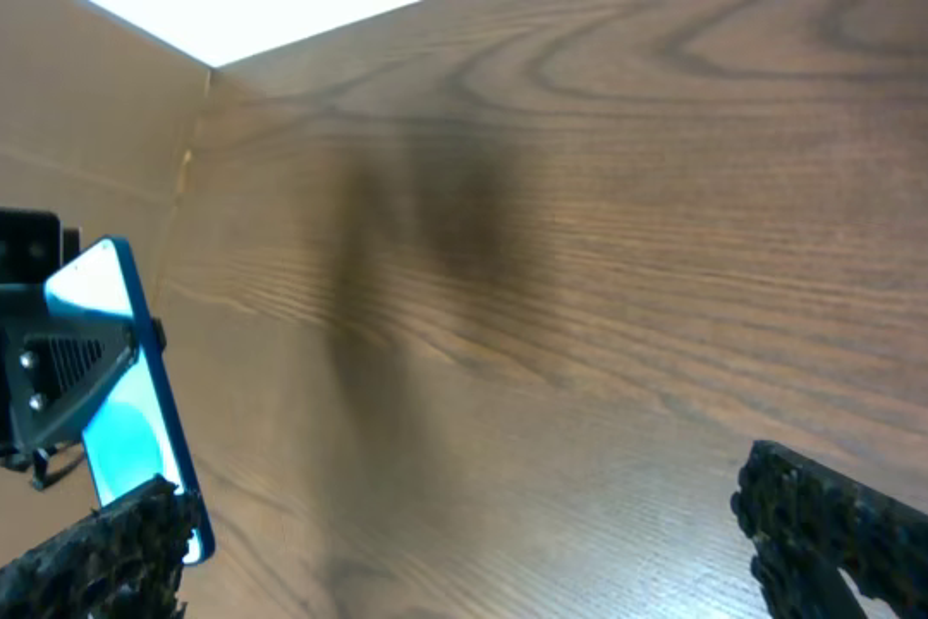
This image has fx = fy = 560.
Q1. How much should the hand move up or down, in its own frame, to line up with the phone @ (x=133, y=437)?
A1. 3.7 in down

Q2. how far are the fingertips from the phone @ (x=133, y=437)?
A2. 8.8 in

